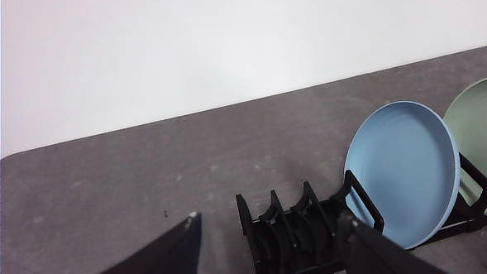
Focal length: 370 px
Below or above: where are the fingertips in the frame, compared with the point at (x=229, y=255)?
Above.
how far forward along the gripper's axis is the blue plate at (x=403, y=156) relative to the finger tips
About 38 centimeters.
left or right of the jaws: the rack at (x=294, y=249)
Right.
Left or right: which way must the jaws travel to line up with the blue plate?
Right.
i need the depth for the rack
About 53 centimeters.
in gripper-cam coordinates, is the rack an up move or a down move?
Down.
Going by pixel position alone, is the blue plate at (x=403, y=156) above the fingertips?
Yes.
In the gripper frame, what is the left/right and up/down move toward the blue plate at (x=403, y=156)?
Right by 19 centimeters / down by 13 centimeters.
